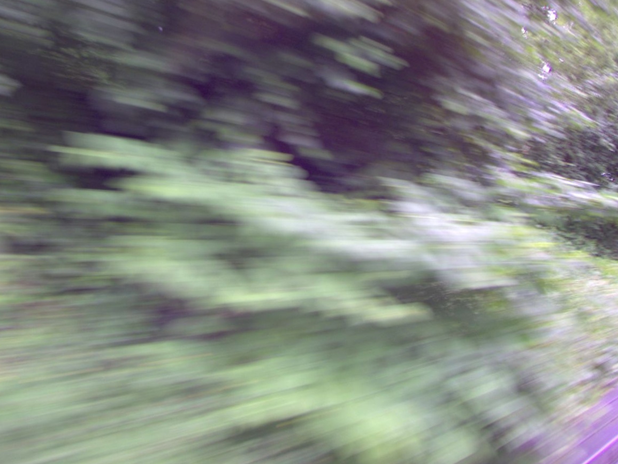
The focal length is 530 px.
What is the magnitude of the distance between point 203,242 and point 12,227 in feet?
5.51

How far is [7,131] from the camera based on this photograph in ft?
13.6

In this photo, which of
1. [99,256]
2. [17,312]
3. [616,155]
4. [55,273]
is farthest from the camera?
[616,155]

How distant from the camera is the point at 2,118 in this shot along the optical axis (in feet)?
13.5

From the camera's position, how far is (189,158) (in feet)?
12.4

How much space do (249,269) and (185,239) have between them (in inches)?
20.2

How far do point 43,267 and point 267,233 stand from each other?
97.6 inches

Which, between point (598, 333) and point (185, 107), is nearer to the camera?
point (185, 107)

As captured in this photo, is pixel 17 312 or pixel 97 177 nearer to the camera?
pixel 17 312

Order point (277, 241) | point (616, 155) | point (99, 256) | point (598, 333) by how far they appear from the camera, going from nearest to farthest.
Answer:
point (277, 241)
point (99, 256)
point (598, 333)
point (616, 155)

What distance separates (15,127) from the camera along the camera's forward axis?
4.25m

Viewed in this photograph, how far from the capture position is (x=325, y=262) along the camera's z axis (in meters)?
2.72

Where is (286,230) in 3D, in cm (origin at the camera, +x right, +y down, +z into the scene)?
(-12, -1, 263)

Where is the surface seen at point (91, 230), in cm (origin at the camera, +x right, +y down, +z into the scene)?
(-187, -1, 438)

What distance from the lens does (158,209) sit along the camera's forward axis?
3622mm

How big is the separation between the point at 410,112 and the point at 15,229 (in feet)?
11.0

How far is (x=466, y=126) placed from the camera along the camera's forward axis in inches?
183

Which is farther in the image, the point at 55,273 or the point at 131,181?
the point at 55,273

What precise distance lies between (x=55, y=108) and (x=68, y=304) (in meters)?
1.91

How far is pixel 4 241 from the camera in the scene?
12.4 feet

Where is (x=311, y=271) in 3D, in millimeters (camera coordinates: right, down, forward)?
(6, 199, 2788)

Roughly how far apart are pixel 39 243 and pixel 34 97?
53.6 inches

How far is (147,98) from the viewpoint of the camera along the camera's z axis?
3588mm
